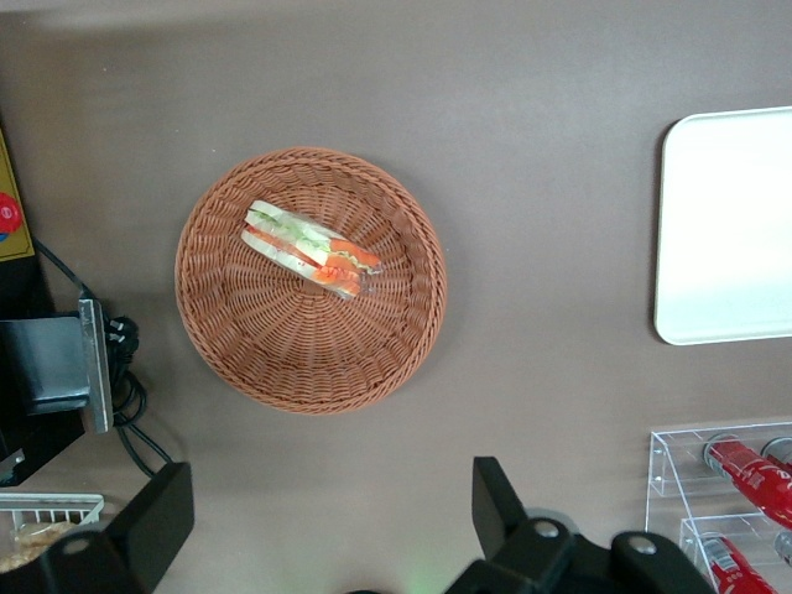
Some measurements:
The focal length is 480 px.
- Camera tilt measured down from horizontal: 76°
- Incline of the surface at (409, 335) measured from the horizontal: 56°
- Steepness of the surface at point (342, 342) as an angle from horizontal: 2°
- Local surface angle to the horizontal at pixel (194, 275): 59°
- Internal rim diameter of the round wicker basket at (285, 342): 27.4 cm
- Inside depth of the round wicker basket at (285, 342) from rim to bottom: 4.4 cm
